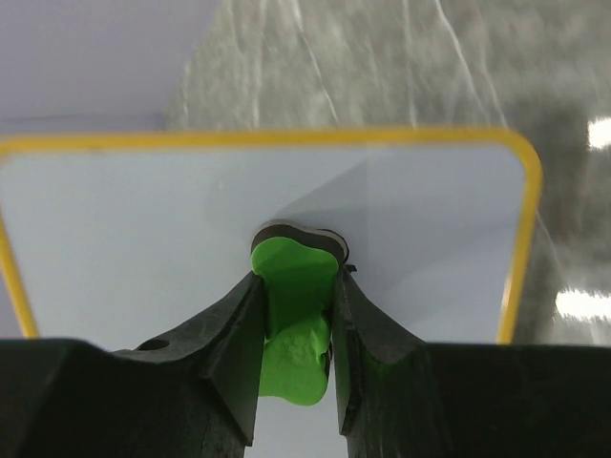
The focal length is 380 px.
What depth does the camera see point x=569, y=249 at? Answer: 15.0 centimetres
Tell me how far into the scene point x=526, y=122 sits, measured from the camera. Answer: 15.3 centimetres
Could you tell me how far apart point x=526, y=122 and point x=73, y=248 really are? Answer: 18.9 centimetres
Say how far point x=273, y=220 is from point x=223, y=351. Answer: 7.4 centimetres
What's the spatial distance between point x=255, y=281 and point x=497, y=268? Answer: 9.8 centimetres
From where this photo was taken, how far away is point x=273, y=220? Answer: 14.1 centimetres
distance camera point x=223, y=351 Answer: 7.1 centimetres
Point x=255, y=281 is how far from the camera? Answer: 12.4 centimetres
